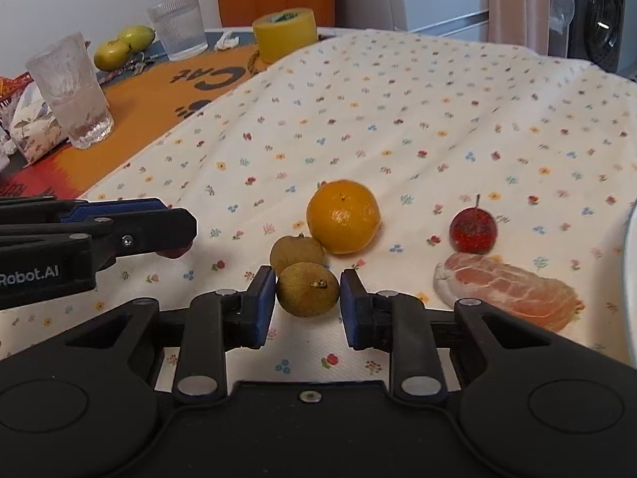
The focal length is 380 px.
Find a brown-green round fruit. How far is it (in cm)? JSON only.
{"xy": [306, 286], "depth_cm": 13.9}
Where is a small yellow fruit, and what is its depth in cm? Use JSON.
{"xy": [113, 53], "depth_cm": 61.4}
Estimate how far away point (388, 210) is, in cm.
22.5
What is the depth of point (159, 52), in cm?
65.2
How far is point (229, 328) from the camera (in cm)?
9.3
